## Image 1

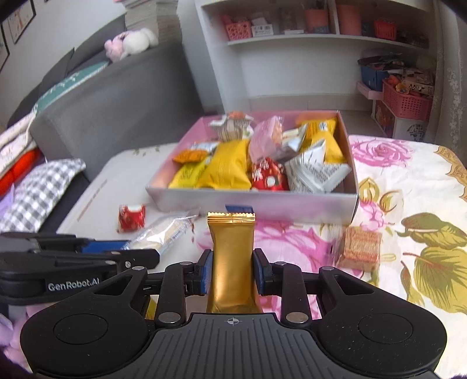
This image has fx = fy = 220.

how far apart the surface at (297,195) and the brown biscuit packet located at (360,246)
In the real scene, the surface at (297,195) and the brown biscuit packet located at (360,246) are separated by 8.0 cm, point to point.
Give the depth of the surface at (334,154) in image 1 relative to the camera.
The surface at (334,154) in image 1 has a depth from the camera of 24.6 cm.
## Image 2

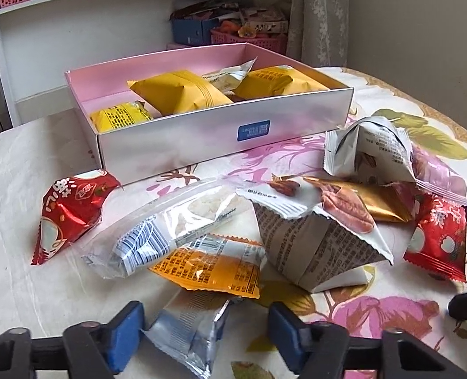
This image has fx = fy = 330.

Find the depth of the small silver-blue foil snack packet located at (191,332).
The distance between the lens and the small silver-blue foil snack packet located at (191,332) is 12.5 cm.
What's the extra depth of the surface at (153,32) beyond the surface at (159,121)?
The camera's distance to the surface at (153,32) is greater than its distance to the surface at (159,121) by 94.2 cm.
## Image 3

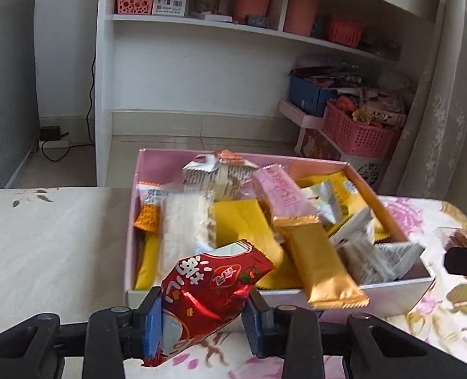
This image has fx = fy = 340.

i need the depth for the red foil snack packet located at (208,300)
The estimated depth of the red foil snack packet located at (208,300) from the camera is 13.0 cm.
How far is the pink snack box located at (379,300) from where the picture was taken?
The distance between the camera and the pink snack box located at (379,300) comes out to 24.3 cm.
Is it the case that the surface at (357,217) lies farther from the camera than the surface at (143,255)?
Yes
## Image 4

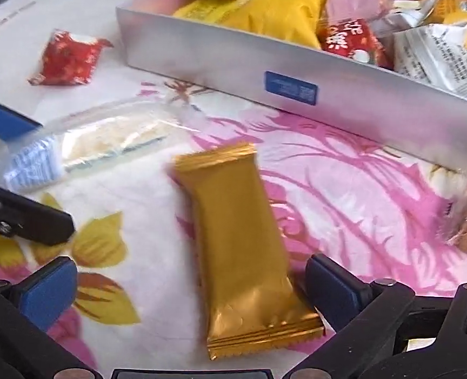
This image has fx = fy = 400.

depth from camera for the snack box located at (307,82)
In this image, the depth of the snack box located at (307,82) is roughly 21.1 cm.
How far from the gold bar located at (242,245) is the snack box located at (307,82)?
In the real scene, the snack box located at (307,82) and the gold bar located at (242,245) are separated by 10.0 cm, point to point.
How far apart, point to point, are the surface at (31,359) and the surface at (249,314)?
Measured point to point, the surface at (31,359) and the surface at (249,314) are 9.5 cm apart.
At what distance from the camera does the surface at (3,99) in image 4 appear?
The surface at (3,99) in image 4 is at a depth of 25.3 cm.
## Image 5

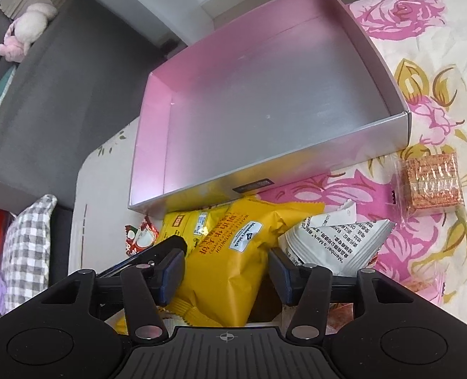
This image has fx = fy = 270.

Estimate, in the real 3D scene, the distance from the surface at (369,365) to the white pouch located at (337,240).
Straight-line distance, the surface at (369,365) to the white pouch located at (337,240): 7.5 cm.
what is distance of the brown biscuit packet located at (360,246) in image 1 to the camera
Relative to the camera, the brown biscuit packet located at (360,246) in image 1 sits at a depth of 17.5 cm.
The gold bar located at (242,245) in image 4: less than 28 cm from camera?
Yes
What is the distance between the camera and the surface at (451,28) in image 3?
Measured from the camera, the surface at (451,28) in image 3 is 66.3 cm away.
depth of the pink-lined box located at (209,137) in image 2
The pink-lined box located at (209,137) in image 2 is at a depth of 25.5 cm.
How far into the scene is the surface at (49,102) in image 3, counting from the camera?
The camera is separated from the surface at (49,102) in image 3 by 98.2 cm.
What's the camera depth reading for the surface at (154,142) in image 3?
In camera coordinates, the surface at (154,142) in image 3 has a depth of 117.1 cm.
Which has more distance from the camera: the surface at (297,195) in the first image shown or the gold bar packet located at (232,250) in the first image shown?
Comparing the gold bar packet located at (232,250) in the first image shown with the surface at (297,195) in the first image shown, the object at greater depth is the surface at (297,195) in the first image shown.
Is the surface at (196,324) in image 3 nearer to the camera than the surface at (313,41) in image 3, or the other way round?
Checking the surface at (313,41) in image 3 against the surface at (196,324) in image 3, the one with less depth is the surface at (196,324) in image 3.
